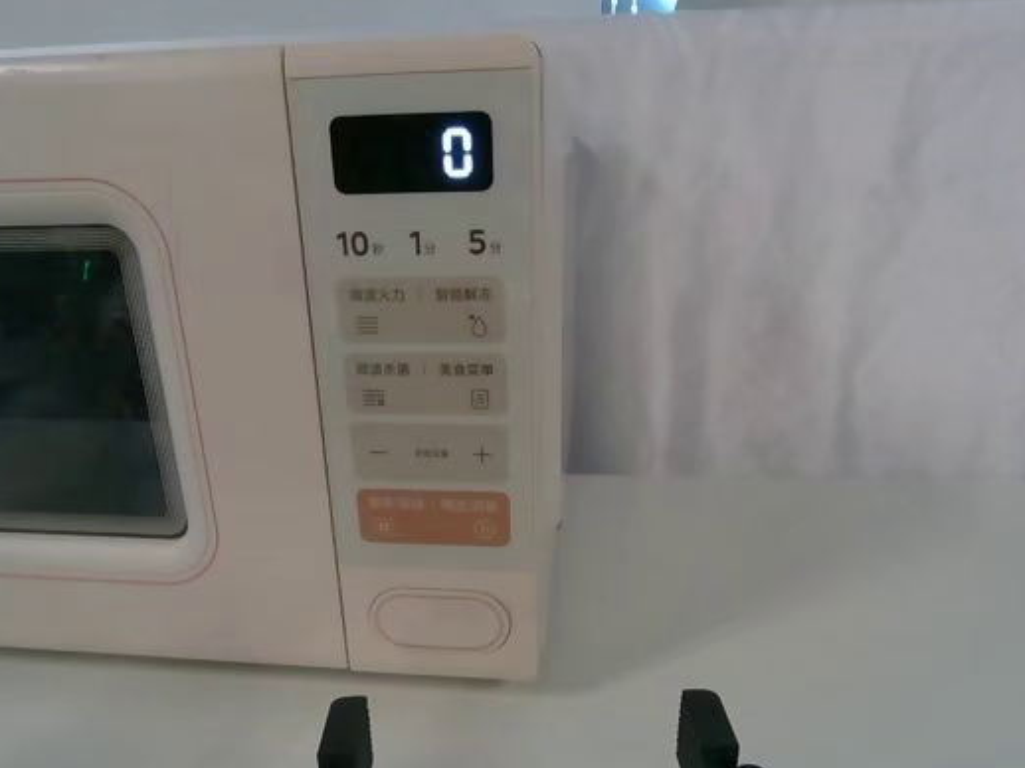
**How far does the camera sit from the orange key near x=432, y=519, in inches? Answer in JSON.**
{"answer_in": 11.7}

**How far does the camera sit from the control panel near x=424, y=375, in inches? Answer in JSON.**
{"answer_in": 10.9}

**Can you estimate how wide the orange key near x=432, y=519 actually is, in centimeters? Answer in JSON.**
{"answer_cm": 2.1}

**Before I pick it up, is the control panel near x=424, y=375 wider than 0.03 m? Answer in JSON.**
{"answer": true}

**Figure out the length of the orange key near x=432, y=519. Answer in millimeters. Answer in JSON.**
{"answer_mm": 58}

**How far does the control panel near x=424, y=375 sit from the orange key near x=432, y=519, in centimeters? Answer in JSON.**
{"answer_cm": 5.7}

